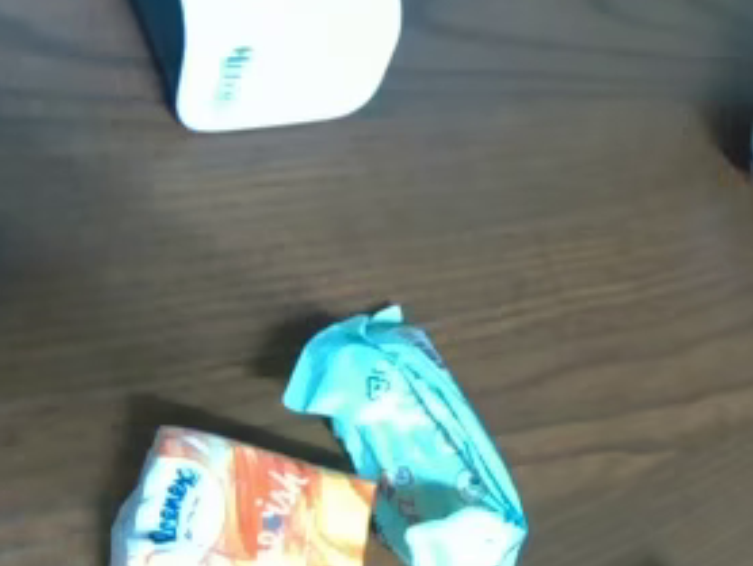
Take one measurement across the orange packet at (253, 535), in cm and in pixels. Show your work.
Real size ≈ 7.4 cm
Endpoints: (122, 510), (362, 556)
Apparent size = √((362 − 122)² + (556 − 510)²) = 244 px
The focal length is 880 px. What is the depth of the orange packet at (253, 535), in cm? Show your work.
Depth = focal length × real size ÷ apparent size = 880 × 7.4 ÷ 244 = 26.7 cm
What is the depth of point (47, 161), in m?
0.314
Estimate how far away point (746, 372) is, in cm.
46.3
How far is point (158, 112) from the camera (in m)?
0.343
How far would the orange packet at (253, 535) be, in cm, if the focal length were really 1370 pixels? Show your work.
Depth = focal length × real size ÷ apparent size = 1370 × 7.4 ÷ 244 = 41.5 cm
